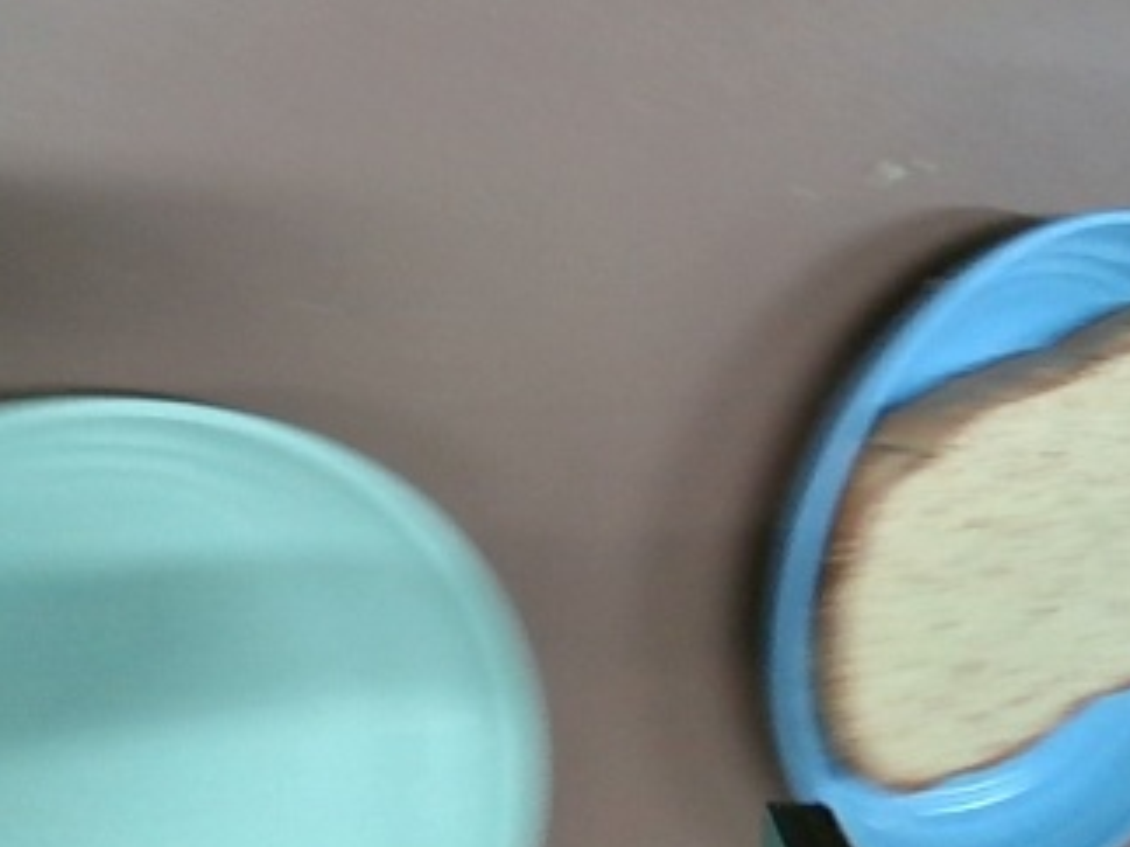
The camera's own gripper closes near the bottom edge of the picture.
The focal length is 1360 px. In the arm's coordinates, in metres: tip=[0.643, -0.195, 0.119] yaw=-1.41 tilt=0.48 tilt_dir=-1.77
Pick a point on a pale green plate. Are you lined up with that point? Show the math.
Pale green plate: at (211, 680)
Spot straight below the gripper: (158, 536)
Gap right in the image ≈ 0.009 m
Gap up in the image ≈ -0.034 m
Image right, in the arm's axes = (cos(yaw), sin(yaw)) = (cos(-1.41), sin(-1.41)) = (0.160, -0.987)
Image up, in the arm's axes = (-sin(yaw), cos(yaw)) = (0.987, 0.160)
Move = gap right × image right + gap up × image up = 0.009 × (0.160, -0.987) + (-0.034) × (0.987, 0.160) = (-0.032, -0.014) m
Target = tip + move = (0.643, -0.195) + (-0.032, -0.014) = (0.611, -0.209) m
Distance to move = √((-0.032)² + (-0.014)²) = 0.035 m
Lined up (within 0.02 m)? 0.035 ≥ 0.02, so no
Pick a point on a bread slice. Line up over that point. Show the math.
Bread slice: at (1012, 565)
Spot straight below the gripper: (158, 536)
Gap right in the image ≈ 0.221 m
Gap up in the image ≈ -0.053 m
Image right, in the arm's axes = (cos(yaw), sin(yaw)) = (cos(-1.41), sin(-1.41)) = (0.160, -0.987)
Image up, in the arm's axes = (-sin(yaw), cos(yaw)) = (0.987, 0.160)
Move = gap right × image right + gap up × image up = 0.221 × (0.160, -0.987) + (-0.053) × (0.987, 0.160) = (-0.017, -0.227) m
Target = tip + move = (0.643, -0.195) + (-0.017, -0.227) = (0.626, -0.422) m
Distance to move = √((-0.017)² + (-0.227)²) = 0.228 m
Already lined up (within 0.02 m)? 0.228 ≥ 0.02, so no
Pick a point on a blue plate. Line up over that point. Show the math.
Blue plate: at (1044, 813)
Spot straight below the gripper: (158, 536)
Gap right in the image ≈ 0.255 m
Gap up in the image ≈ -0.144 m
Image right, in the arm's axes = (cos(yaw), sin(yaw)) = (cos(-1.41), sin(-1.41)) = (0.160, -0.987)
Image up, in the arm's axes = (-sin(yaw), cos(yaw)) = (0.987, 0.160)
Move = gap right × image right + gap up × image up = 0.255 × (0.160, -0.987) + (-0.144) × (0.987, 0.160) = (-0.101, -0.275) m
Target = tip + move = (0.643, -0.195) + (-0.101, -0.275) = (0.542, -0.470) m
Distance to move = √((-0.101)² + (-0.275)²) = 0.293 m
Already lined up (within 0.02 m)? 0.293 ≥ 0.02, so no
